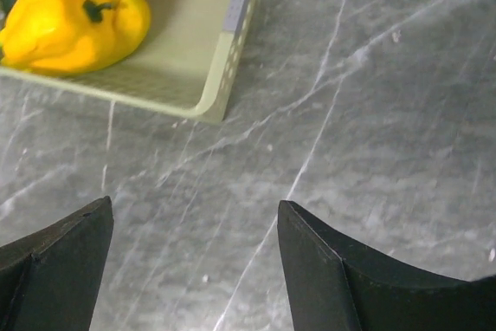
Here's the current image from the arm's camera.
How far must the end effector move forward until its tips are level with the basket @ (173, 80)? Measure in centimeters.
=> 21.2 cm.
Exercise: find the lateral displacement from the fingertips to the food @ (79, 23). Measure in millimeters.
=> Left by 97 mm.
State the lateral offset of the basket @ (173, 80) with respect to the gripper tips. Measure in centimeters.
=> Left by 3.0 cm.
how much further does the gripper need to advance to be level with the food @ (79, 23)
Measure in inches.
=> 7.4 in.
